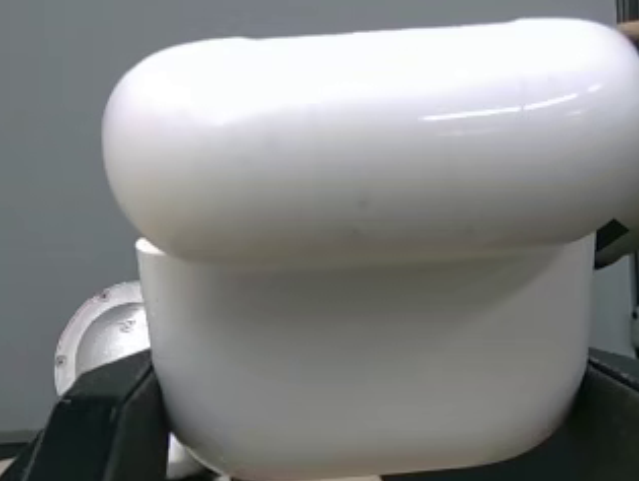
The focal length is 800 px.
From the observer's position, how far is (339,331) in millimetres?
86

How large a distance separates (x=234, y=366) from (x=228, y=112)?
1.15 inches

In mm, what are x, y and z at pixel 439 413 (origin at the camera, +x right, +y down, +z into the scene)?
(13, 19, 88)

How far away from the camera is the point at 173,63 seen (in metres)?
0.07

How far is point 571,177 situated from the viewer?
73 millimetres

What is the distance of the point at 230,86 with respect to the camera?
0.07 metres

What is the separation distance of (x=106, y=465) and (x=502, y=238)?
1.67 inches

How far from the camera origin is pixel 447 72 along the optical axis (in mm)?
73

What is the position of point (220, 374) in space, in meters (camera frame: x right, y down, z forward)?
(-0.011, 0.015, 0.086)

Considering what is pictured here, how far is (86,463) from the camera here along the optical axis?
6.9 centimetres

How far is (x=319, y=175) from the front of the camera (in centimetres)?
7.1

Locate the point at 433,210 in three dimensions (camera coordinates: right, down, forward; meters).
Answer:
(0.010, -0.003, 0.073)

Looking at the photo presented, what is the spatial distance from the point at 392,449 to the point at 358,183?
3.3cm

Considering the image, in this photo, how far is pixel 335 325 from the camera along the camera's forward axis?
0.280ft

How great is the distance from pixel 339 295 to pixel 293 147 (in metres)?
0.02

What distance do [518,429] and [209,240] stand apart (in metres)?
0.04

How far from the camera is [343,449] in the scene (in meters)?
0.09
